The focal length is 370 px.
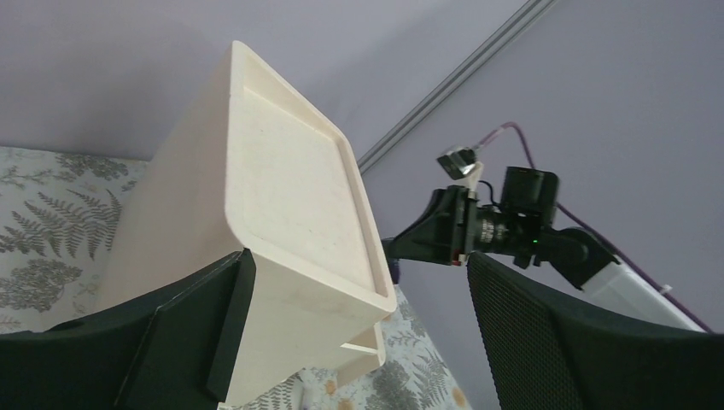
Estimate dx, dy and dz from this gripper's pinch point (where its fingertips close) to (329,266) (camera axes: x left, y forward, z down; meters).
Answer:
(0.028, 0.175, 0.032)

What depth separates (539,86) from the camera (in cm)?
76.4

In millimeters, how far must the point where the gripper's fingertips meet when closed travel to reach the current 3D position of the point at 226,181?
132

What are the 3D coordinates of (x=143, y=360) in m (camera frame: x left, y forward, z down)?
(0.046, 0.075, 0.031)

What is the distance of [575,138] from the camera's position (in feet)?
2.404

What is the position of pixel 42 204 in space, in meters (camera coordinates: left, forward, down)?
(0.370, 0.417, -0.005)

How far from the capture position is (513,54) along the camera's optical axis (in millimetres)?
788

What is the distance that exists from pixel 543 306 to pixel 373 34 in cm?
59.9

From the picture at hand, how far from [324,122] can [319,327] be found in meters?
0.263

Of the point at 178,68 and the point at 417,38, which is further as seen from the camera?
the point at 417,38

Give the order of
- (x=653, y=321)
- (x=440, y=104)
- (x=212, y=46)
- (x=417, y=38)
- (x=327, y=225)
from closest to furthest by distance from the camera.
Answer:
1. (x=327, y=225)
2. (x=653, y=321)
3. (x=212, y=46)
4. (x=417, y=38)
5. (x=440, y=104)

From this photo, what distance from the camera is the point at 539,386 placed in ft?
0.286

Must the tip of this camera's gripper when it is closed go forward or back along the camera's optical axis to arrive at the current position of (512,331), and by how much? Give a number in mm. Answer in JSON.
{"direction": "back", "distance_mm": 48}

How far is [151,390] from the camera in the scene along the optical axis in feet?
0.257

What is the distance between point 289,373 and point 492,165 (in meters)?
0.627

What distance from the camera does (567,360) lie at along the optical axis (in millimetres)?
75

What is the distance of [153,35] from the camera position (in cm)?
41.2

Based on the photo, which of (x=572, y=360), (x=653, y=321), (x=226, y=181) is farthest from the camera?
(x=653, y=321)

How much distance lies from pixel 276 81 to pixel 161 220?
0.647 ft

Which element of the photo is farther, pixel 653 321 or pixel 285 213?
pixel 653 321

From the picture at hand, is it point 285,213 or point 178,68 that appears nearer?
point 285,213

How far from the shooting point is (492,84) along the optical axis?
0.812 m

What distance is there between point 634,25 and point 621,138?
8.28 inches

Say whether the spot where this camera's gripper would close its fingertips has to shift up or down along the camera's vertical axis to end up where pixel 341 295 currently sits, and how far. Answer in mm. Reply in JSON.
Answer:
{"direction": "down", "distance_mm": 49}

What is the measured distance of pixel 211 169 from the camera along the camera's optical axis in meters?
0.269

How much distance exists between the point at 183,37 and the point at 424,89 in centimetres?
54.1

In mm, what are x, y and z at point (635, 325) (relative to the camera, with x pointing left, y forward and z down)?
(-55, 73, 23)
